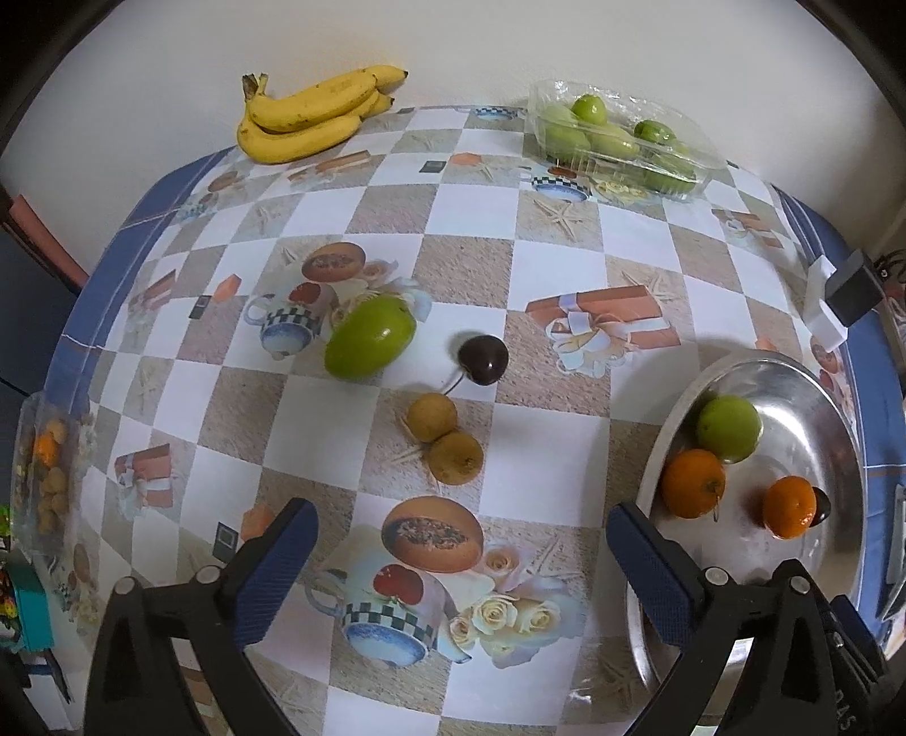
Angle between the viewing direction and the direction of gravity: 25°
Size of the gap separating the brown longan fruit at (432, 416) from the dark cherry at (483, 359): 0.7 inches
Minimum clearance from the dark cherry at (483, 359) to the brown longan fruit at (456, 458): 1.2 inches
